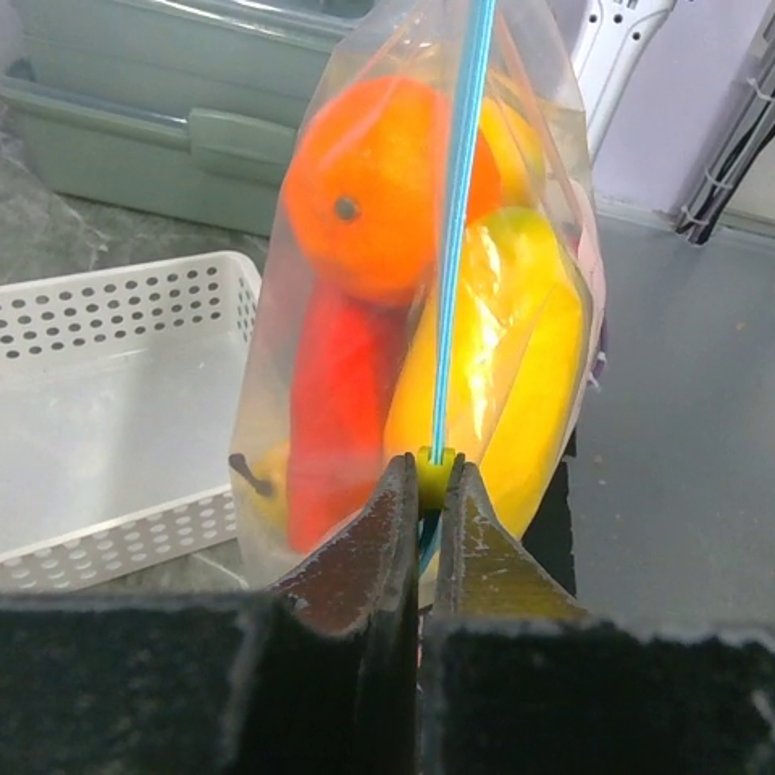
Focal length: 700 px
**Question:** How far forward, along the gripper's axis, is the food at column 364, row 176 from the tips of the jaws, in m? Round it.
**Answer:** 0.09m from the fingertips.

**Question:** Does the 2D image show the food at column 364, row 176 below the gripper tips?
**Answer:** No.

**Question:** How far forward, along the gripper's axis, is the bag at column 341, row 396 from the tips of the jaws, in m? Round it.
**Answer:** 0.04m from the fingertips.

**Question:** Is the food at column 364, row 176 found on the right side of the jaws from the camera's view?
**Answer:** No

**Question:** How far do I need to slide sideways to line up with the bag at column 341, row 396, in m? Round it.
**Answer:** Roughly 0.03m left for the bag at column 341, row 396.

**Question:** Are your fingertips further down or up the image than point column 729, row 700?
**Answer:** The fingertips are further up in the image.

